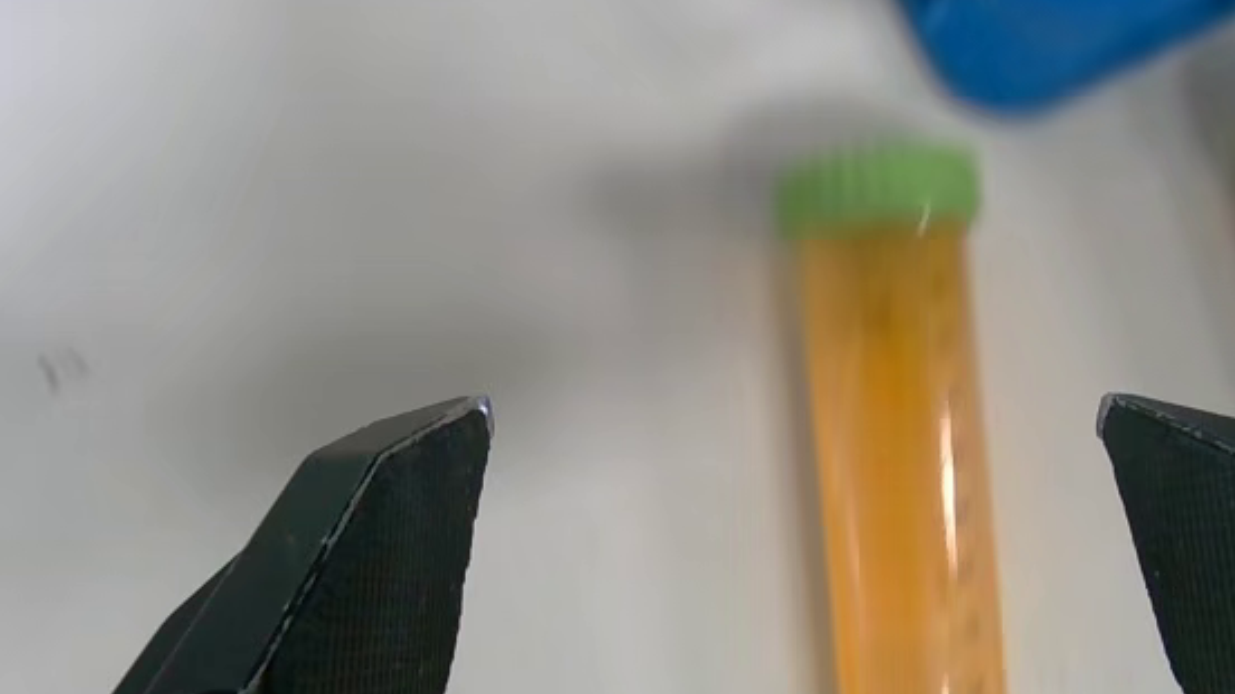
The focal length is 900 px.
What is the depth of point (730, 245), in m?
0.168
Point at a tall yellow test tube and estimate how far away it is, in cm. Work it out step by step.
Position in the image: (873, 222)
Opposite edges: (823, 521), (991, 512)
Span in pixels = √((991 − 823)² + (521 − 512)²) = 168 px
Real span ≈ 2.9 cm
Distance from the camera = focal length × real span ÷ span in pixels = 900 × 2.9 ÷ 168 = 15.5 cm
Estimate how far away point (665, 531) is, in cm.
16.5
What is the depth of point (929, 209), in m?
0.146
